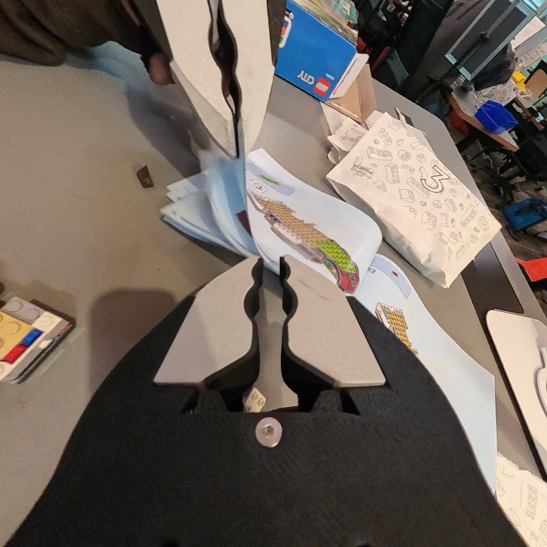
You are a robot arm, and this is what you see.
Query: Pixel (53, 0) closer than pixel (534, 33)?
Result: yep
Query: what's the real distance pixel (496, 96) to pixel (53, 0)
(Unit: metres)
Result: 3.142 metres
Query: Distance of pixel (330, 116) from the lens in metres?
Result: 0.360 metres
Query: Estimate how far from the lens pixel (134, 103) is. (Unit: metres)
Result: 0.216 metres
Query: Please tell me the depth of pixel (428, 204) as seen from the camera. (Unit: metres)
Result: 0.258 metres
Query: Estimate, in the real 3D scene, the distance from pixel (134, 103) to pixel (534, 33). (Unit: metres)
Result: 3.377 metres
